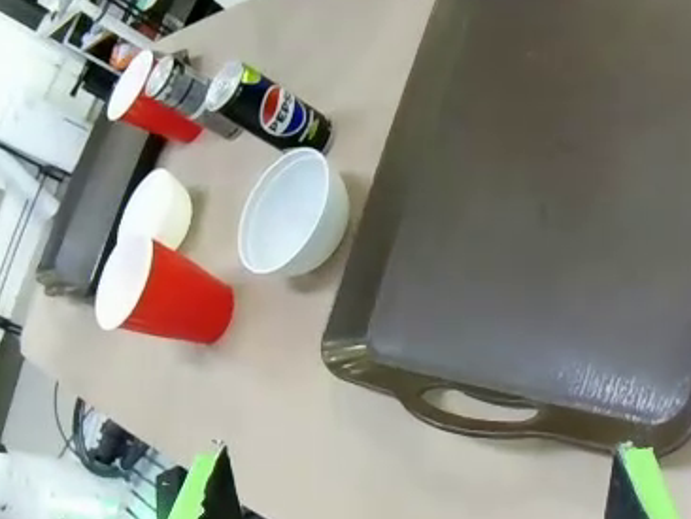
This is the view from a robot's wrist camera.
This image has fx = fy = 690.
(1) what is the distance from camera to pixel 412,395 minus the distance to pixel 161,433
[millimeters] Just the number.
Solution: -250
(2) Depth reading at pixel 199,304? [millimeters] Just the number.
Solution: 627
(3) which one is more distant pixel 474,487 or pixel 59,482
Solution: pixel 59,482
